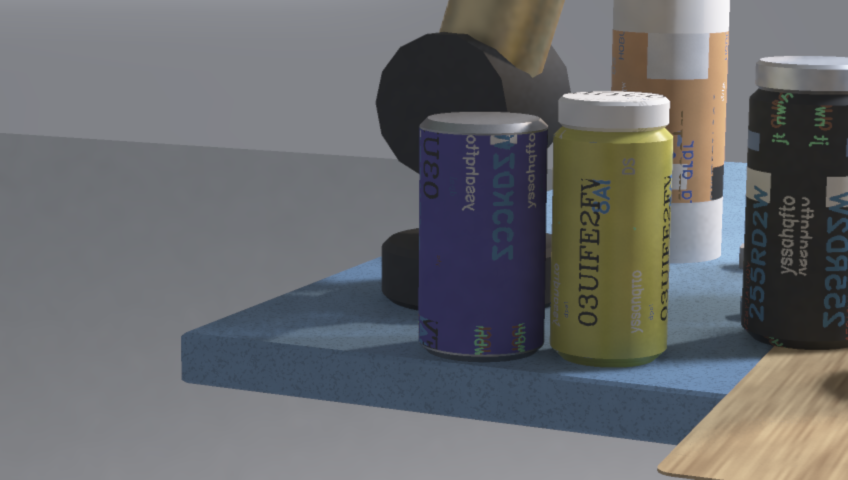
The estimate for the length of the can is 13 cm.
The depth of the jar @ (611, 228) is 90 cm.
Lengthwise, the jar @ (611, 228) comes in at around 14 cm.
Width-wise, the can comes in at 6 cm.
Edge to edge, the jar @ (611, 228) spans 6 cm.
